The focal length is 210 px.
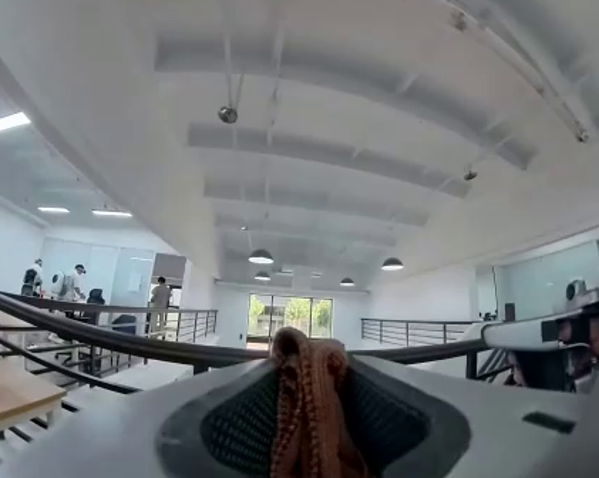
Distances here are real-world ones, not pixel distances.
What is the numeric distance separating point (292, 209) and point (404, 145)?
2.881 meters

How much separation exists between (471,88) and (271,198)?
4164mm

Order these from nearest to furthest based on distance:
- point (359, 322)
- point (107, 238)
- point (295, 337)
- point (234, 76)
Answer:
point (295, 337) < point (234, 76) < point (107, 238) < point (359, 322)

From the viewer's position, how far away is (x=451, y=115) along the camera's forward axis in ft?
8.034

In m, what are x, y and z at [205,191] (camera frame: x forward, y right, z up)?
(4.738, -2.169, 1.117)

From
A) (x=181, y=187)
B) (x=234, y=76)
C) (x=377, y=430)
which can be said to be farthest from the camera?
(x=181, y=187)

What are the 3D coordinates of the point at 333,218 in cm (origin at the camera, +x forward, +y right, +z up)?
(541.5, 86.6, 53.1)

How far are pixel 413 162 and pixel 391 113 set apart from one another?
1.338 metres

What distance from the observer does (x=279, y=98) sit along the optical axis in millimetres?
2717

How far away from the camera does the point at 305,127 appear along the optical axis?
3.243m

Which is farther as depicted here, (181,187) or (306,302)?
(306,302)

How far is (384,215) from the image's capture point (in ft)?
16.735

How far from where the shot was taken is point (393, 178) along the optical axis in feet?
12.865

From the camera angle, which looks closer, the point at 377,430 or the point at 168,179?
the point at 377,430

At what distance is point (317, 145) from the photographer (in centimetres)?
364.1

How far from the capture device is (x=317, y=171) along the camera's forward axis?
412.6 cm

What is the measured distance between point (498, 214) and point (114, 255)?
8.898m

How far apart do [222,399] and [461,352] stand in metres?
1.388

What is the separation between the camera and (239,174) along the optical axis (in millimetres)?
4331

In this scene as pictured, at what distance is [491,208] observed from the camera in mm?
3576

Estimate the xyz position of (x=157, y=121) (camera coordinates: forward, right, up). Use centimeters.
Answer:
(242.9, -191.0, 159.9)

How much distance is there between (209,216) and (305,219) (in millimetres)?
2507
